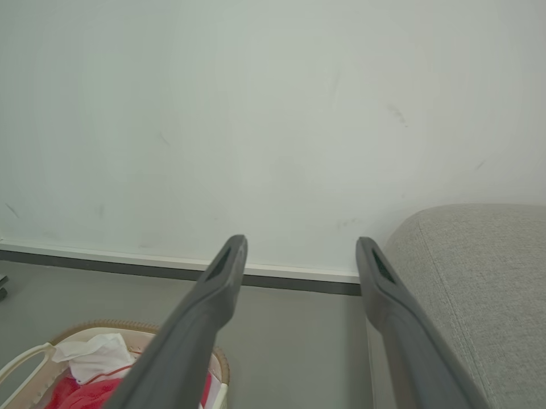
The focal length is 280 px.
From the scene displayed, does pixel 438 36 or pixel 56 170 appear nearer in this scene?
pixel 438 36

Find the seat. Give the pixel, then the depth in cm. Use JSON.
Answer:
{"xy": [539, 295], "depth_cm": 20.5}

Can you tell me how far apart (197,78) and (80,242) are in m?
0.552

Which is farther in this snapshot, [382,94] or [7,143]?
[7,143]

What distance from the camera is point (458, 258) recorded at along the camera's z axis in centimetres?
27.6

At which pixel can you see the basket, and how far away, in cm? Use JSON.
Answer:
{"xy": [112, 325], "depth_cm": 46.4}

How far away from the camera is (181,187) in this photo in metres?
0.615

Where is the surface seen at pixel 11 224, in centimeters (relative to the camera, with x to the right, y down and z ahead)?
(-69.5, 5.4, 78.6)

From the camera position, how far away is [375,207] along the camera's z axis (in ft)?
1.773

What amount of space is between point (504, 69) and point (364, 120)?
0.219 m

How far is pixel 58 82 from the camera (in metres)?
0.562

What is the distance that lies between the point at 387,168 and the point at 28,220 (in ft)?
2.903

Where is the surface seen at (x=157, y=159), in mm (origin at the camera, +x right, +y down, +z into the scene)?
(-232, -89, 596)

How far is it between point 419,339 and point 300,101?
1.535 ft

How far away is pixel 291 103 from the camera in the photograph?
486mm

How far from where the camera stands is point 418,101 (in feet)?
1.432

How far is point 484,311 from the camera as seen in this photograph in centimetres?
21.5

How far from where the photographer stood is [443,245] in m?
0.303

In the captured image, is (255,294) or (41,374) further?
(255,294)
